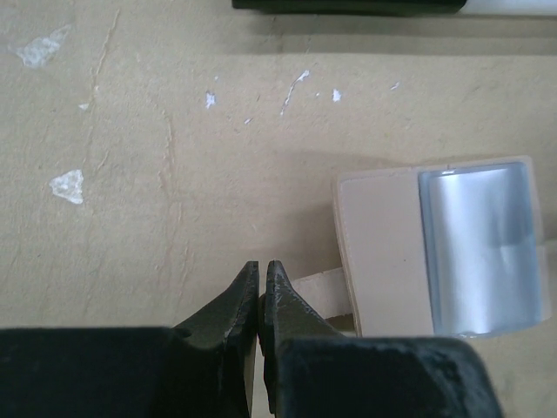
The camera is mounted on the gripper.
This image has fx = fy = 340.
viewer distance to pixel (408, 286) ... 17.3 centimetres
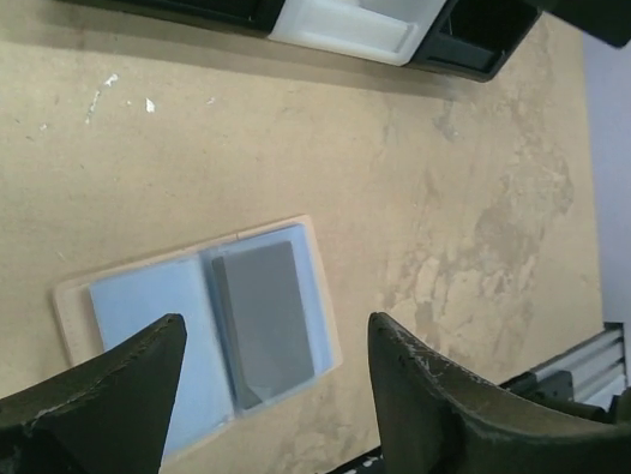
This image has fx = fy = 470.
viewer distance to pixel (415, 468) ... 9.2 centimetres
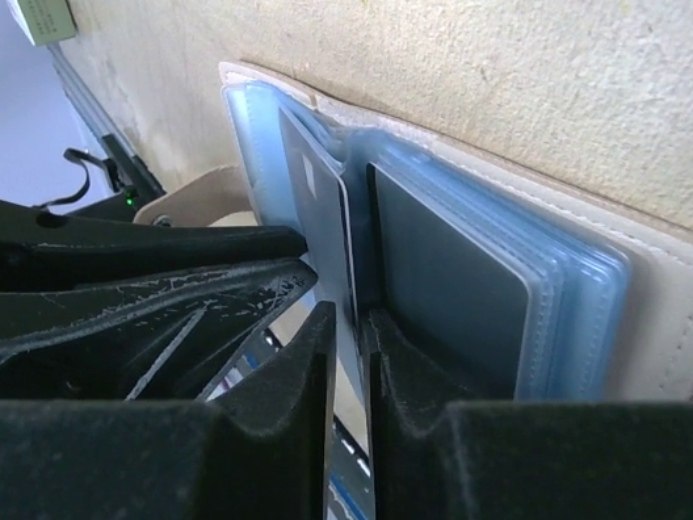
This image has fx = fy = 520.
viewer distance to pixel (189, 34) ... 20.2 centimetres
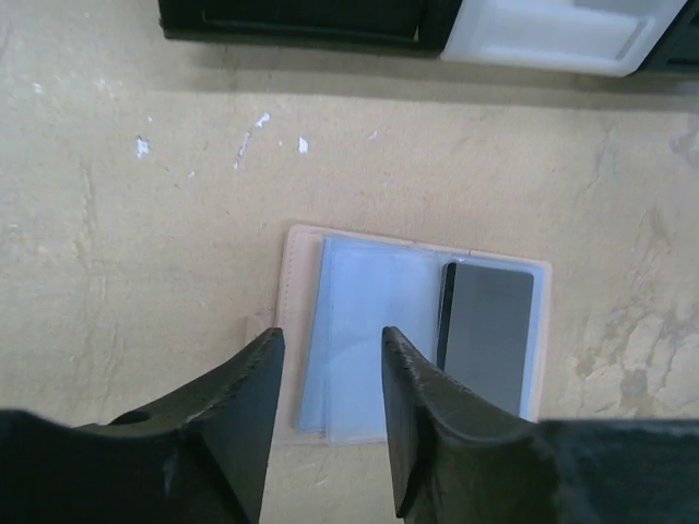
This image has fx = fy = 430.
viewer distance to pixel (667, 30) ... 21.8 centimetres
